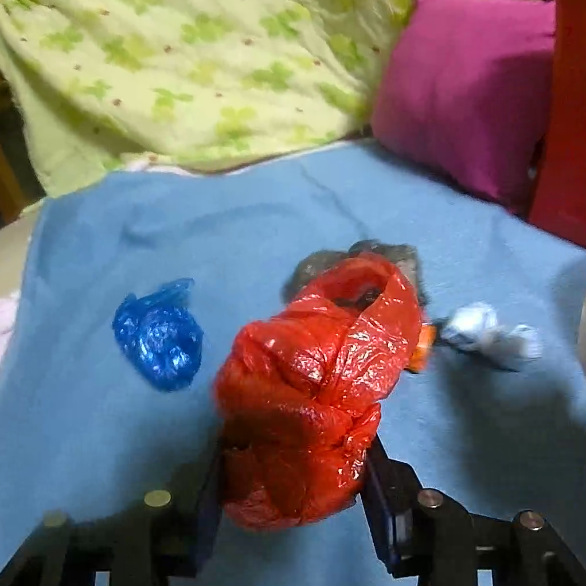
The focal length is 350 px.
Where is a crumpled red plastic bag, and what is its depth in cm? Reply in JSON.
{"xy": [319, 373], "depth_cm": 9.9}
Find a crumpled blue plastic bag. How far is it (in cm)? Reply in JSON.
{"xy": [157, 336], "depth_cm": 28.4}
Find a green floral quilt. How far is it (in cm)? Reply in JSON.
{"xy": [187, 52], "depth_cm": 60.9}
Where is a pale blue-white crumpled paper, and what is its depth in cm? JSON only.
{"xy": [489, 333], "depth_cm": 24.6}
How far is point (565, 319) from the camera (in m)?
0.26
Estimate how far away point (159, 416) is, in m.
0.28
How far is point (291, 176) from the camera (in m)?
0.53
